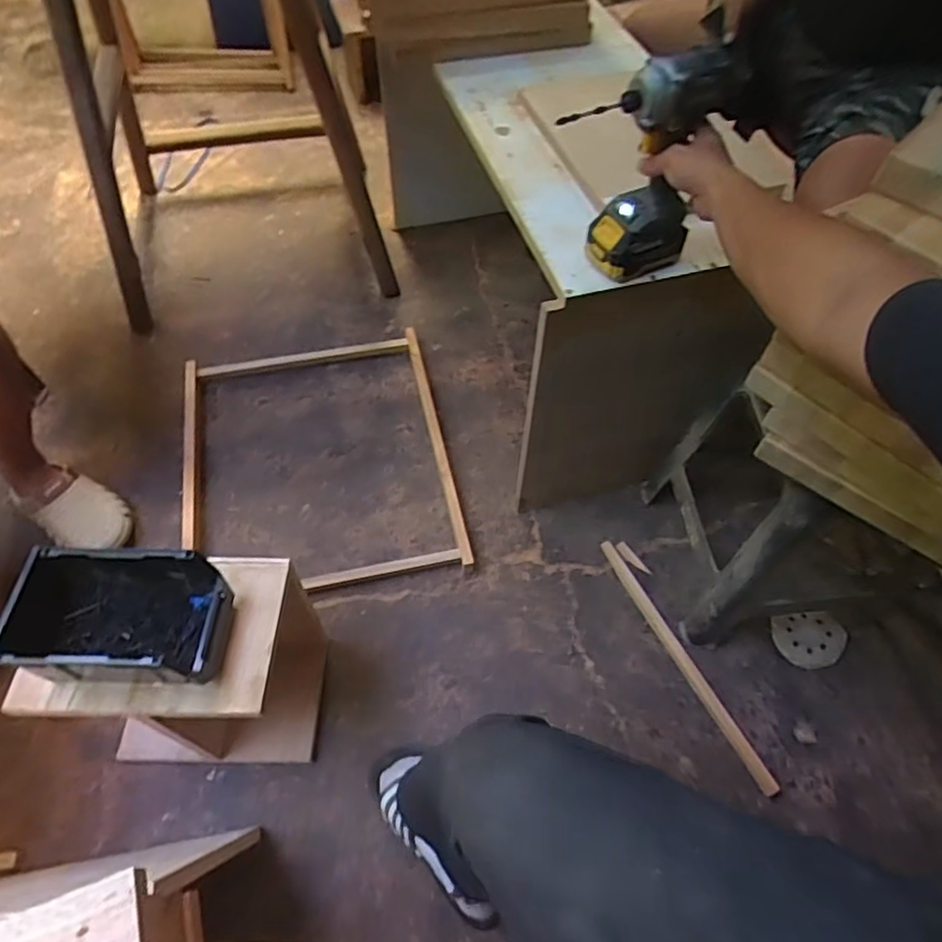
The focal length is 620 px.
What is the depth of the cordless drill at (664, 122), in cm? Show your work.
Edge pixels: (649, 58), (649, 274)
Real span ≈ 24.7 cm
Span in the image = 274 - 58 = 216 px
Depth = focal length × real span / span in the image = 620 × 24.7 / 216 = 70.9 cm
